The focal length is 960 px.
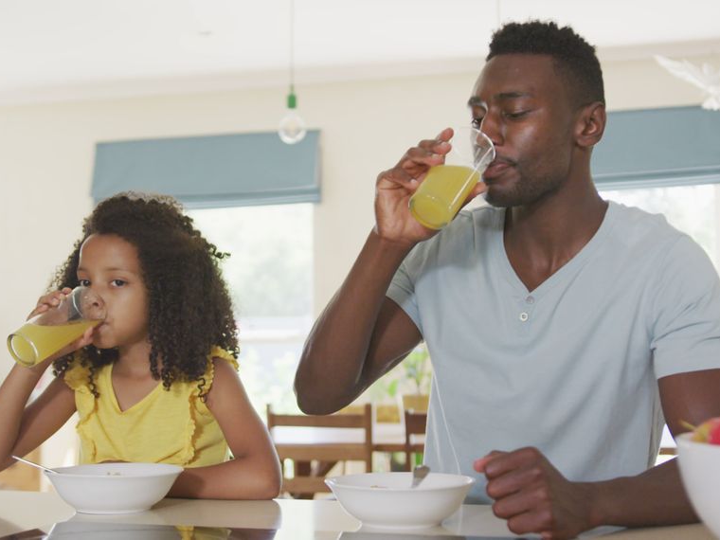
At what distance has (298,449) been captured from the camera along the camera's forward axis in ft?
11.6

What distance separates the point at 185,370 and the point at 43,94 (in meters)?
4.43

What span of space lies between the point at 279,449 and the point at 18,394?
2037 millimetres

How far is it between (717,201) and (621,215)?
3.63 metres

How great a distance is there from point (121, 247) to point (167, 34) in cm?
310

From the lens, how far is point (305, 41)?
455cm

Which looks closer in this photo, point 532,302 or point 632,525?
point 632,525

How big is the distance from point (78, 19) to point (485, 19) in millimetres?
1796

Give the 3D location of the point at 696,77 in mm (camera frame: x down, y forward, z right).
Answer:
(-776, 3816, 1356)

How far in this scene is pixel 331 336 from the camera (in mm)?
1376

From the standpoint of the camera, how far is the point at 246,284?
17.9 feet

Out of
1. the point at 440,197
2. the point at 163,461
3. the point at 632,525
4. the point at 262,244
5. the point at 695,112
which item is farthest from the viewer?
the point at 262,244

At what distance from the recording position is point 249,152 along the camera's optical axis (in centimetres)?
520

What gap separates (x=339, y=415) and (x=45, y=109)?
3.25 meters

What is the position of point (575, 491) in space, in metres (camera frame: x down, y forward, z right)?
(0.23, 1.00, 0.23)

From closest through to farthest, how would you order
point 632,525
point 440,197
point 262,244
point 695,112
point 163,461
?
point 632,525 → point 440,197 → point 163,461 → point 695,112 → point 262,244

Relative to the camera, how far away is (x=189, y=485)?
1.32m

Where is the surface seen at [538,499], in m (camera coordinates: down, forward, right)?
(0.23, 0.96, 0.18)

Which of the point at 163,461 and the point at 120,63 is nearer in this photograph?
the point at 163,461

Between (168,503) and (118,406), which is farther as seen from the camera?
(118,406)

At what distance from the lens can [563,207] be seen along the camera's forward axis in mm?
1431

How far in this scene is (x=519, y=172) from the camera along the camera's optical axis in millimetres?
1356

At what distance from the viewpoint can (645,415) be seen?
1.35 metres
